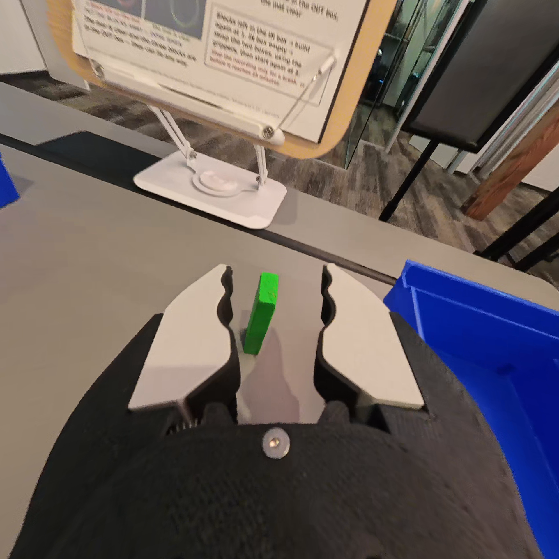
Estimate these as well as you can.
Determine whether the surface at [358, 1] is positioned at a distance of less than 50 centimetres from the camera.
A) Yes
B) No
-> A)
